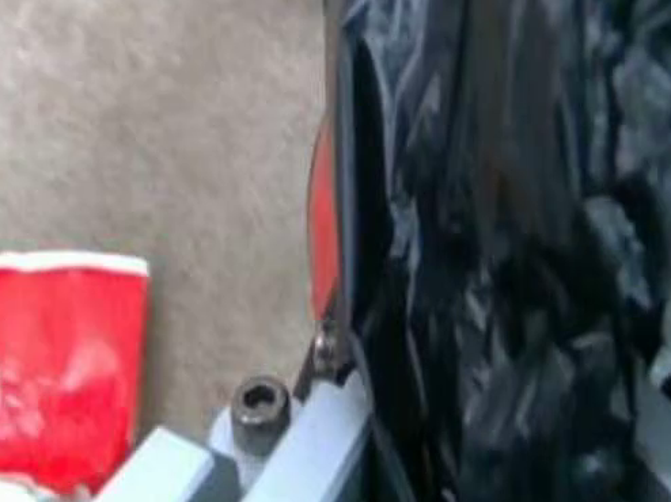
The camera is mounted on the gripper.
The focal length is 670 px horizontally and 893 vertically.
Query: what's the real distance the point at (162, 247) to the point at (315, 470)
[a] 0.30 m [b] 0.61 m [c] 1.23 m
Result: [a] 0.30 m
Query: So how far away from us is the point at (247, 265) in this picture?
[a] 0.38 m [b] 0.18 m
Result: [a] 0.38 m
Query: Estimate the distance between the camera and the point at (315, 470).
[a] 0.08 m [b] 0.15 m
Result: [a] 0.08 m
